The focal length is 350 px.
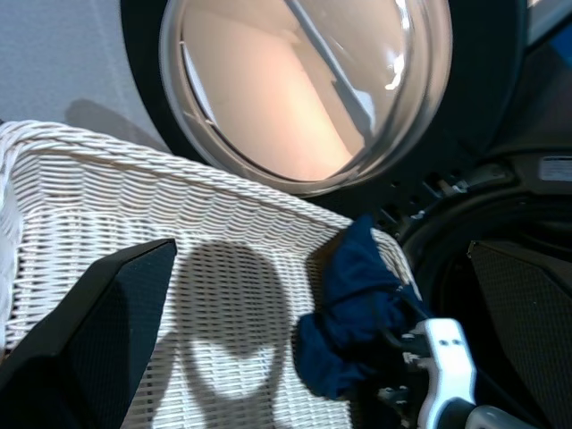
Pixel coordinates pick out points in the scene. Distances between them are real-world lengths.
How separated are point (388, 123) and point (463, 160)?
98 millimetres

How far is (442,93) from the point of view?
0.33 m

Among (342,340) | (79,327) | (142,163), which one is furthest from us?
(342,340)

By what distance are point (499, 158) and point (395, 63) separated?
181mm

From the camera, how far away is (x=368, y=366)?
1.130ft

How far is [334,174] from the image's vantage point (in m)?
0.36

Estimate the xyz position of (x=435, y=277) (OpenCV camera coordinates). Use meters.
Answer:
(0.211, 0.083, 0.487)

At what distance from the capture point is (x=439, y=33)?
0.976 feet

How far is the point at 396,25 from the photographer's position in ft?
0.95

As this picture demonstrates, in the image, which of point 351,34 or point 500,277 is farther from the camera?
point 351,34

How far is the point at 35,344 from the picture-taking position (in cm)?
6.5

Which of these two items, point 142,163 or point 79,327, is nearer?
point 79,327

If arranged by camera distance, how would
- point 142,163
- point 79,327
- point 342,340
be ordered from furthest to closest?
point 342,340
point 142,163
point 79,327

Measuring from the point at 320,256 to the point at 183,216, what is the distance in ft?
0.59

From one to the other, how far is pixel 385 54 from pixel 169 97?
0.696 feet

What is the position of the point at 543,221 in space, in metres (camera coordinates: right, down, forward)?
(0.278, 0.003, 0.371)

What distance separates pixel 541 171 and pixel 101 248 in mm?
423

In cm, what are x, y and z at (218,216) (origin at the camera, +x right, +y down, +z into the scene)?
(-5.8, -0.1, 31.1)

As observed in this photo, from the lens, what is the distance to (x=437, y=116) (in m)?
0.34

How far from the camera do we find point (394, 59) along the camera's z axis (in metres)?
0.30

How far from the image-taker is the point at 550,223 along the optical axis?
1.206 ft

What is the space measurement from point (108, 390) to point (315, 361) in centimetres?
29.0

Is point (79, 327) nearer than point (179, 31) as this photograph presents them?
Yes
